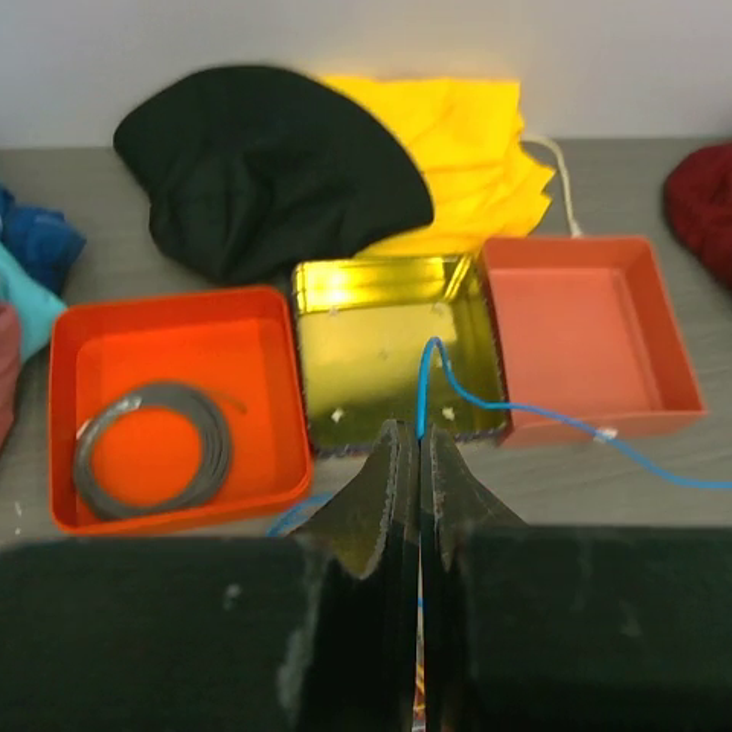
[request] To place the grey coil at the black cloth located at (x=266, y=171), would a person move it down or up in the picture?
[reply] up
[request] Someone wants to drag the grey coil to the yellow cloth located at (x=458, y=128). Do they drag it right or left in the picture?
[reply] right
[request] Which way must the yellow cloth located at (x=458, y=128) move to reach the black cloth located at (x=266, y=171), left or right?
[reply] left
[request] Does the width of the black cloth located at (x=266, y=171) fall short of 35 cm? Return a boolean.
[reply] true
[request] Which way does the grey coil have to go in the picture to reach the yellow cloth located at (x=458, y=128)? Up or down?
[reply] up
